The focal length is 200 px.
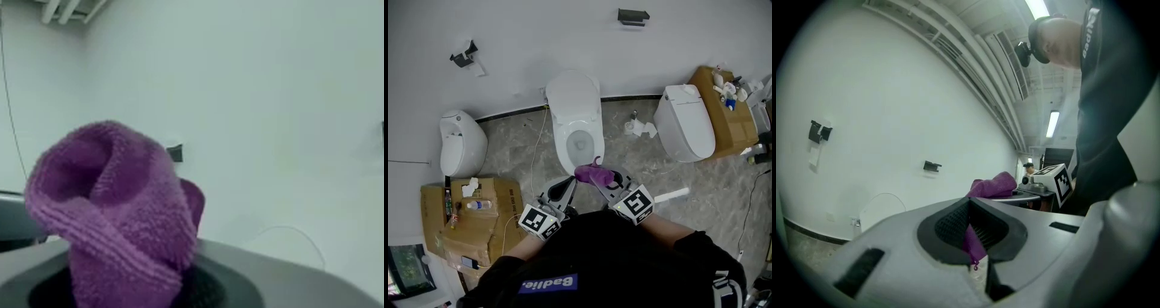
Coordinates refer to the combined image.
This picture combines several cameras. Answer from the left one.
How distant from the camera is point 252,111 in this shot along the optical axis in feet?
3.098

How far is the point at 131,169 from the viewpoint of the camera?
0.221 ft

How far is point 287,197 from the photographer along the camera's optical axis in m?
0.895

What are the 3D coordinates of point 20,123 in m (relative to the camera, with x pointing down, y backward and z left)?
(-0.235, -1.290, 1.416)

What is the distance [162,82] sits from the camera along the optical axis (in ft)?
4.021

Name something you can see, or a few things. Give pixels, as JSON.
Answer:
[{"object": "cloth", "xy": [115, 234]}]

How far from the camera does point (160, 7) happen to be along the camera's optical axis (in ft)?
3.798

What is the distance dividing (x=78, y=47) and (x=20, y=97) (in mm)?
833

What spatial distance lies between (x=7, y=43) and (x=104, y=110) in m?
1.152

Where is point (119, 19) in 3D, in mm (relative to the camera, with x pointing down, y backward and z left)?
(-1123, -1397, 540)

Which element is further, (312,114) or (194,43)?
(194,43)

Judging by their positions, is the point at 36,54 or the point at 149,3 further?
the point at 36,54

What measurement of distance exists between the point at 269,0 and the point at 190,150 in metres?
0.847

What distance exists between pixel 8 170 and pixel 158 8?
5.646 ft

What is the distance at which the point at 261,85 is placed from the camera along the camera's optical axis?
0.903 m

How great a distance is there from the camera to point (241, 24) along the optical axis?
2.964 feet

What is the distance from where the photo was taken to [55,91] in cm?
153.3

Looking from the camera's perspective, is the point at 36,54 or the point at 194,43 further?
the point at 36,54
